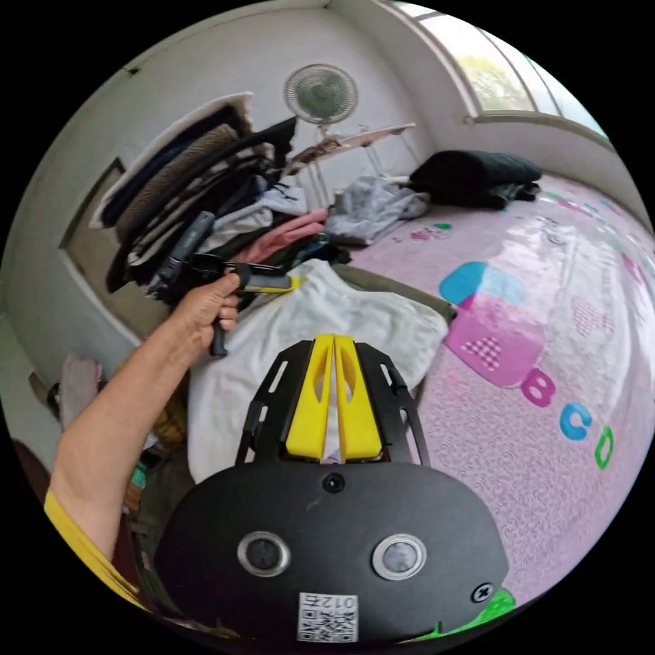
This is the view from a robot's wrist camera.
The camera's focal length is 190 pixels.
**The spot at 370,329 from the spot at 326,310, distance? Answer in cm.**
It comes to 8.2 centimetres.

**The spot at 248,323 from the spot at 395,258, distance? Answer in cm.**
It comes to 38.7 centimetres.

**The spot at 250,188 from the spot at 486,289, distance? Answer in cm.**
It comes to 49.2 centimetres.

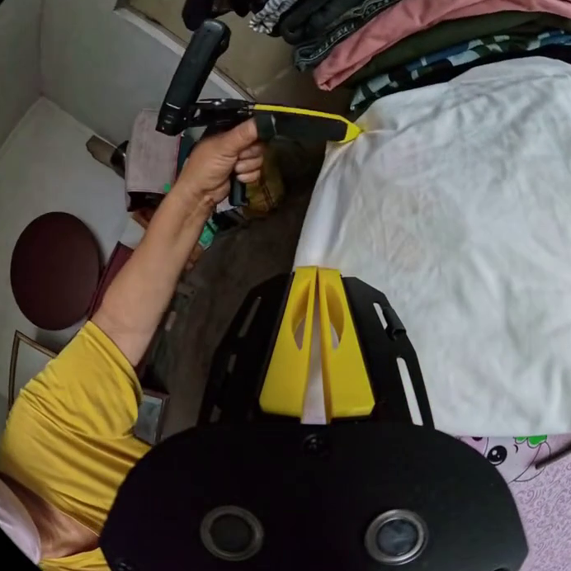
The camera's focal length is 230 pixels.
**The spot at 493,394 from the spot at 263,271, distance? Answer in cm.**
It comes to 205.1 centimetres.

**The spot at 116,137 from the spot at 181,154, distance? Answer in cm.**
It comes to 154.3 centimetres.

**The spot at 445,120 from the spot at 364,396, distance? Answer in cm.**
It comes to 24.5 centimetres.

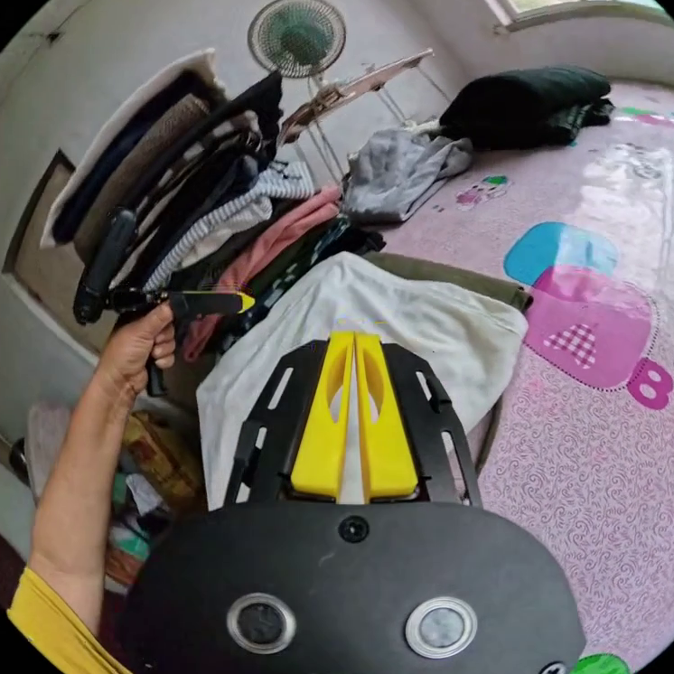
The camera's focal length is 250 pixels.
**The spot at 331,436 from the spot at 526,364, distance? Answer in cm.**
It comes to 24.1 centimetres.

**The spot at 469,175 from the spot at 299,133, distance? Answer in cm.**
It comes to 66.1 centimetres.

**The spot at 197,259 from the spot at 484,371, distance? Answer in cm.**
It comes to 44.9 centimetres.

